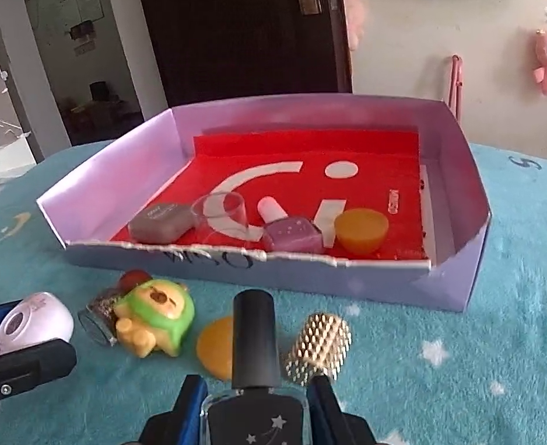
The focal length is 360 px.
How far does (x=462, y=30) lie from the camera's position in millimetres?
942

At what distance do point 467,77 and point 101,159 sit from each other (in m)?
1.18

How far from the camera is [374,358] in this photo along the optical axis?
166 millimetres

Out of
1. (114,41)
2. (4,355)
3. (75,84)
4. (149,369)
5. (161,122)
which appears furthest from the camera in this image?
(75,84)

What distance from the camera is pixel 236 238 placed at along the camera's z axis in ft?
0.87

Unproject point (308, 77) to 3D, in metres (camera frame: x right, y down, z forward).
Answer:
(0.101, -0.421, 0.974)

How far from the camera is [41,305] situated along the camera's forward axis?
132mm

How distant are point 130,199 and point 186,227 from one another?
0.11 metres

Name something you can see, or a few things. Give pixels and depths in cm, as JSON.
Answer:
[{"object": "green figurine", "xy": [155, 319], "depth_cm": 17.3}, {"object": "red liner", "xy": [373, 193], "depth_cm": 29.5}, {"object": "dark nail-polish bottle", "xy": [255, 436], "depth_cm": 8.6}]

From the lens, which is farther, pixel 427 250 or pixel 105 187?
pixel 105 187

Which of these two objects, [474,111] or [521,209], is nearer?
[521,209]

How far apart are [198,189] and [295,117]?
125 mm

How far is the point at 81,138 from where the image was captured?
384.7cm

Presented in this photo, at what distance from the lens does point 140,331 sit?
16.8cm

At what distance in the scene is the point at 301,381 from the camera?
0.512 feet

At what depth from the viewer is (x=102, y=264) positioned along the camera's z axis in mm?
254

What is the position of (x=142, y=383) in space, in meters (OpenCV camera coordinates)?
(-0.071, 0.085, 0.169)

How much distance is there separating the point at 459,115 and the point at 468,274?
1.15 metres
